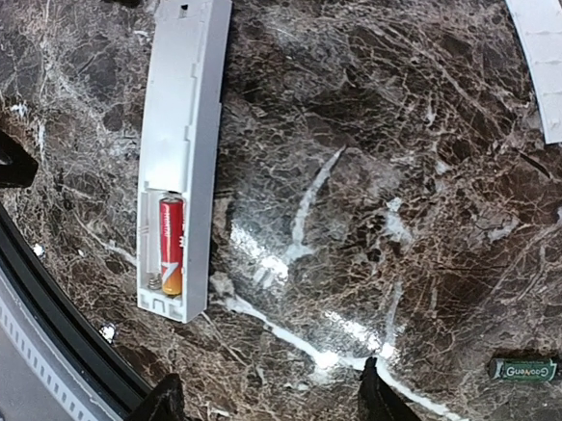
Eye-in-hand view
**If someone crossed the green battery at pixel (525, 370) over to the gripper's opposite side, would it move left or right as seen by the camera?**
left

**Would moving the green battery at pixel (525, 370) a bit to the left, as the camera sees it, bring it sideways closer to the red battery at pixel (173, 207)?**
yes

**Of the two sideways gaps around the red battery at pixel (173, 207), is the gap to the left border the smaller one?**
yes

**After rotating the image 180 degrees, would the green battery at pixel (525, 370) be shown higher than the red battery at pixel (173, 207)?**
yes

